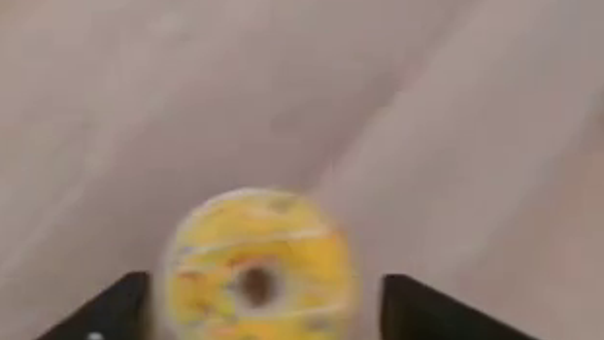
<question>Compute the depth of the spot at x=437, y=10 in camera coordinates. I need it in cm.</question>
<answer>19.0 cm</answer>
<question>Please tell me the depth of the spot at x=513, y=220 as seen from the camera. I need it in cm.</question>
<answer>18.7 cm</answer>
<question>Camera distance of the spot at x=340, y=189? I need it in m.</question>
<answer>0.179 m</answer>
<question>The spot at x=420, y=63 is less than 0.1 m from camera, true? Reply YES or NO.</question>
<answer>NO</answer>
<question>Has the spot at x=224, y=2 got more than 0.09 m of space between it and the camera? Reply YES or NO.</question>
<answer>YES</answer>
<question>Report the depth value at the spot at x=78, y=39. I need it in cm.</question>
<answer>17.1 cm</answer>
